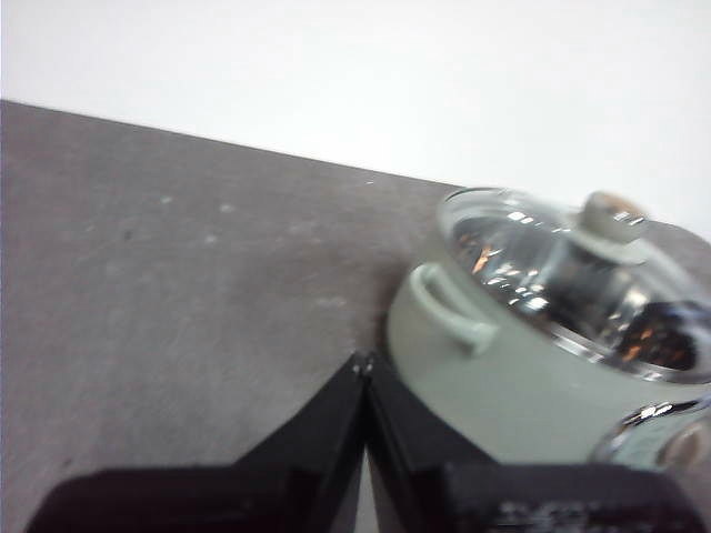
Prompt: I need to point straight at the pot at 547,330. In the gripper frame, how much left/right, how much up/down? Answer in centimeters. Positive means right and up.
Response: +11.2, -7.2

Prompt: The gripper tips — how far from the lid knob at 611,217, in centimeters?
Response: 28.9

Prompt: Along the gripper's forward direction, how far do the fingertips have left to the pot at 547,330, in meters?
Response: 0.160

